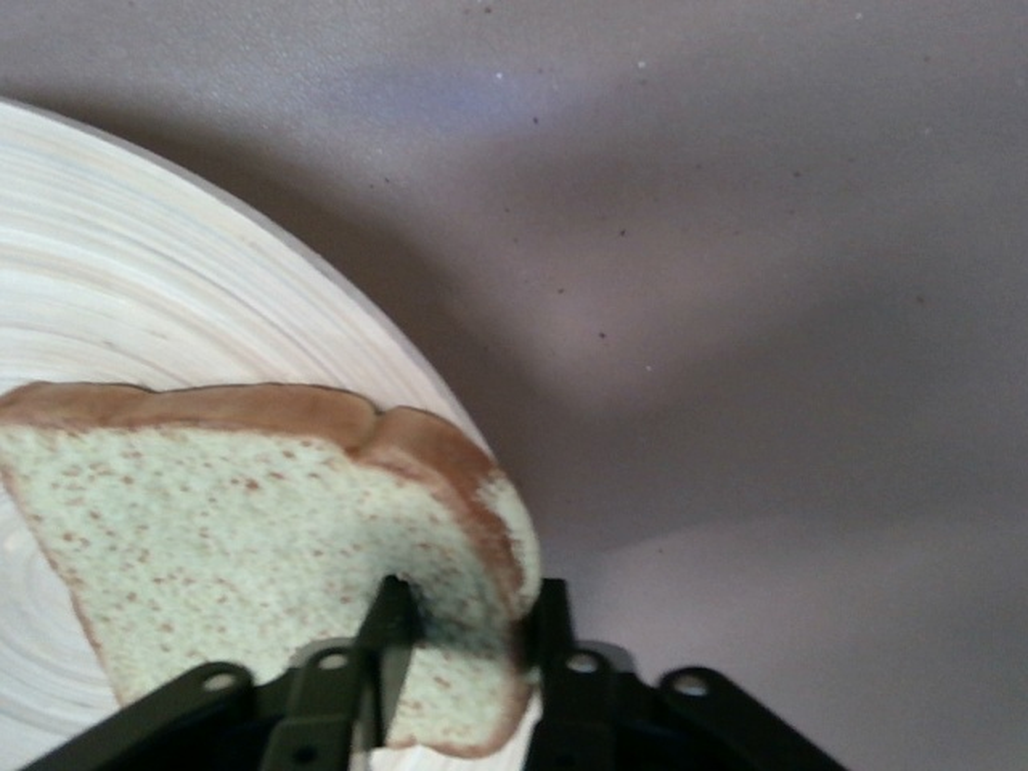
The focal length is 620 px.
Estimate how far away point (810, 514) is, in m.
0.19
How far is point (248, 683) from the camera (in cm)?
11.1
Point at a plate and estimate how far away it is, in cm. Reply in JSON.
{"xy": [143, 272], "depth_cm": 14.0}
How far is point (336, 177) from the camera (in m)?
0.16
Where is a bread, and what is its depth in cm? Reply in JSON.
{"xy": [272, 514], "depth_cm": 14.7}
